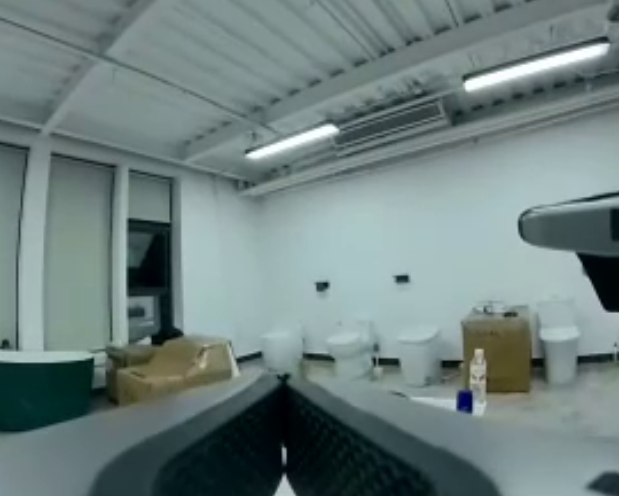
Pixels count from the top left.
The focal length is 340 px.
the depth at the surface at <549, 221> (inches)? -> 7.1 in.
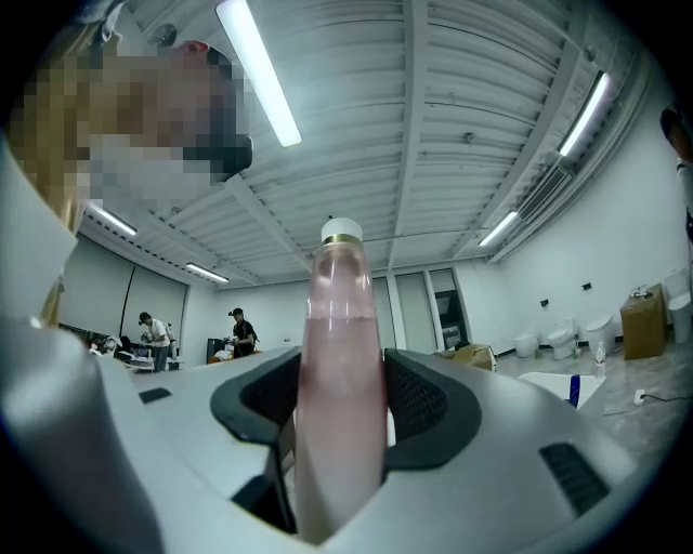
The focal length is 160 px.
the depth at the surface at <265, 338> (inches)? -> 160.0 in.
